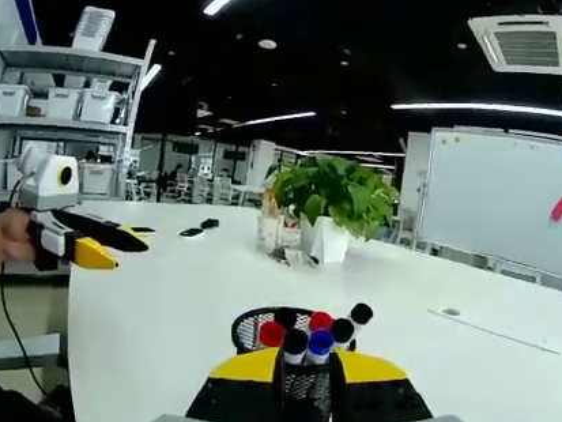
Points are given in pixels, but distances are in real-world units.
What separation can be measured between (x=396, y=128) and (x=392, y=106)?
2.723ft

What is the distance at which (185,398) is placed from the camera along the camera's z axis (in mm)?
212

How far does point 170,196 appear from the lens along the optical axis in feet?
19.560

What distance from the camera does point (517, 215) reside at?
3.136ft

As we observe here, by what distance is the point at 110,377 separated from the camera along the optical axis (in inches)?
8.28

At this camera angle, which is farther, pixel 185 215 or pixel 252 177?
pixel 252 177

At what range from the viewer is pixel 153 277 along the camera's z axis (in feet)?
1.631

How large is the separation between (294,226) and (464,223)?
2.863ft

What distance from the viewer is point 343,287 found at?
58.7 centimetres

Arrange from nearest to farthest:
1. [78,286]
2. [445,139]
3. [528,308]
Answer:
[78,286] < [528,308] < [445,139]

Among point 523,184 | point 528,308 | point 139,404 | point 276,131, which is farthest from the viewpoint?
point 276,131

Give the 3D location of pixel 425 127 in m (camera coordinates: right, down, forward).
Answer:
(2.646, -1.579, 4.677)

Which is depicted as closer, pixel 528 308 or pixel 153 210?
pixel 528 308

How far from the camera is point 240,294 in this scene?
488mm

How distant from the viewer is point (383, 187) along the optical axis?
0.755 m

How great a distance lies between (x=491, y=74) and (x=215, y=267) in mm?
3586

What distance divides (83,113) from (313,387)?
7.595ft

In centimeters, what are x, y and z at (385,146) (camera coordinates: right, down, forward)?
(198.3, -124.8, 512.1)

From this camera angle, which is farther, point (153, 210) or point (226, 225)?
point (153, 210)

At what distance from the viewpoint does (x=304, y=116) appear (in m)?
5.379

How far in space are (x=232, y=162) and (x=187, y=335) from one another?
227.76 inches

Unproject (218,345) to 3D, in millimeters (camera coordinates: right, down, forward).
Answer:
(-78, 163, 317)

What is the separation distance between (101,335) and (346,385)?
324 mm
